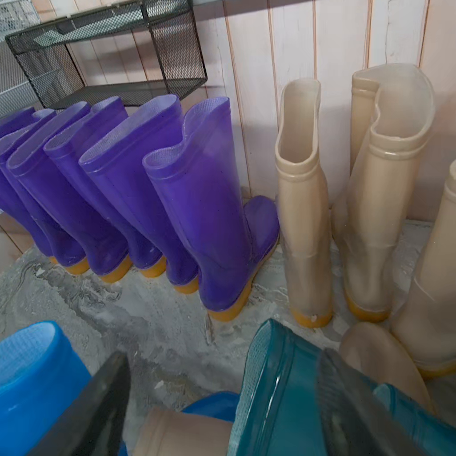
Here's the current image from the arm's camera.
Test item: indicate whether the beige rain boot near column 391, row 89 is located left or right of the gripper.
A) right
B) left
=> A)
Is the end purple boot near column 229, row 233 within 0.05 meters of the gripper's line of approach?
A) No
B) Yes
=> A)
To aim straight at the beige rain boot near column 391, row 89, how far up or down in the gripper's frame should the gripper travel?
A) 0.04 meters up
B) 0.04 meters down
=> A)
Going 0.1 meters along the direction the fingers point: short of the beige rain boot near column 391, row 89 still?
A) No
B) Yes
=> B)
How far must the end effector move forward until its tips are level with the end purple boot near column 229, row 233?
A) 0.41 meters
B) 0.15 meters
C) 0.25 meters
=> C)
